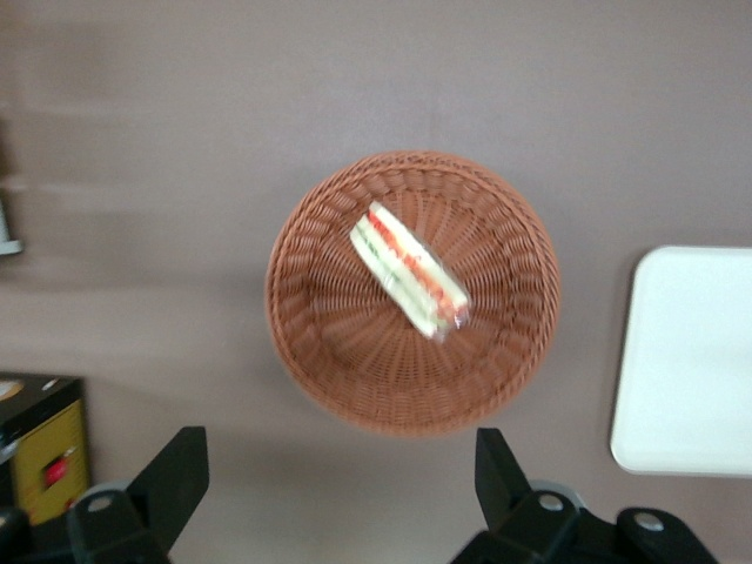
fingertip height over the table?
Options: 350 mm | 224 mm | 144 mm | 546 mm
350 mm
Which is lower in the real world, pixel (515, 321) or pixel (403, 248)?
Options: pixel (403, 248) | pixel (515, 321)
pixel (515, 321)
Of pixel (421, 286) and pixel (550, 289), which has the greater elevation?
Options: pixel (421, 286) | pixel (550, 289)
pixel (421, 286)
